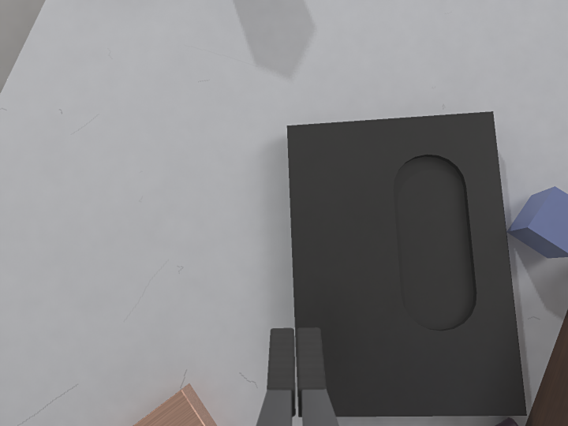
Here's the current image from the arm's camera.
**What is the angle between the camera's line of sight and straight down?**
10°

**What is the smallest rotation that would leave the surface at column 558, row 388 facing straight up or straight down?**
90°

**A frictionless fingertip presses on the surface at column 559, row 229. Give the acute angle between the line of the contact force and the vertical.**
0°

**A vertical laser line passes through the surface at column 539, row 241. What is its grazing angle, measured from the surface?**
0°

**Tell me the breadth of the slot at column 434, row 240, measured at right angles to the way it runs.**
4 cm

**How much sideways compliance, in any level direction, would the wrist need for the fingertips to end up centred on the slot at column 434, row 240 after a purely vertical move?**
8 cm

